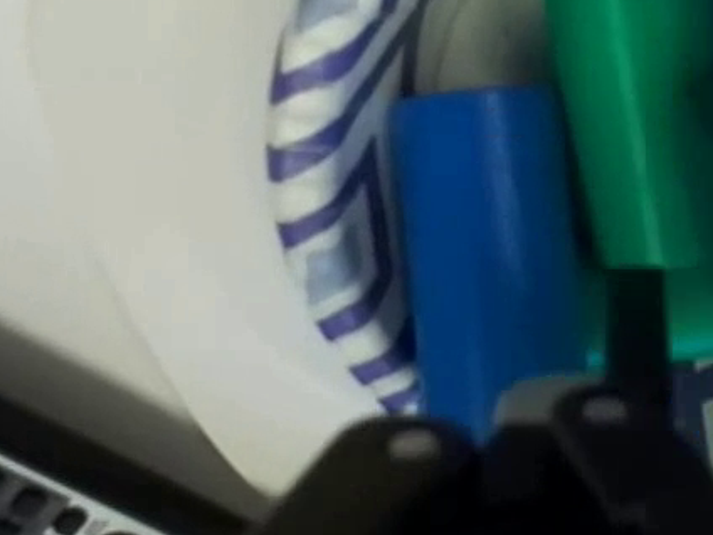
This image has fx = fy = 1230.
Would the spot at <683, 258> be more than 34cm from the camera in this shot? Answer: No
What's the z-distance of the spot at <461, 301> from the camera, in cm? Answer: 21.1cm
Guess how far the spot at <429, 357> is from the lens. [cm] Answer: 21.8cm
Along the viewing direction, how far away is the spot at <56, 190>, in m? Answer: 0.248m
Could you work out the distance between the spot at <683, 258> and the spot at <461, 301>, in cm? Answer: 3.8cm
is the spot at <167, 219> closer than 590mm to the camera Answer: Yes
